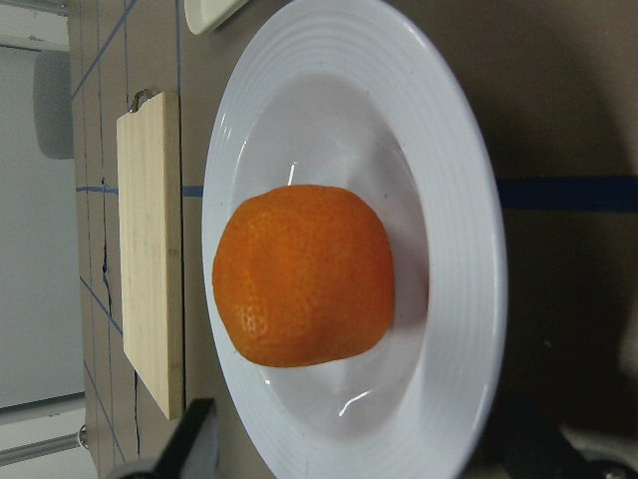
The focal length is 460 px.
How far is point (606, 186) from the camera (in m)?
0.127
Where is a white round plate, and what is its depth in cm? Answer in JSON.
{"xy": [342, 97], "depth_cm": 19.0}
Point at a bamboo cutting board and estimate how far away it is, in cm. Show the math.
Pixel: (147, 132)
Edges: (146, 101), (155, 400)
Apparent size = √((155 − 146)² + (400 − 101)²) = 299 px
Real size ≈ 32.6 cm
Depth = focal length × real size / apparent size = 460 × 32.6 / 299 = 50.2 cm
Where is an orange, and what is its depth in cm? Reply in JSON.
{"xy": [304, 276], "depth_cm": 15.5}
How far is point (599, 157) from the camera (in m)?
0.128
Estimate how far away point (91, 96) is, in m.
0.916
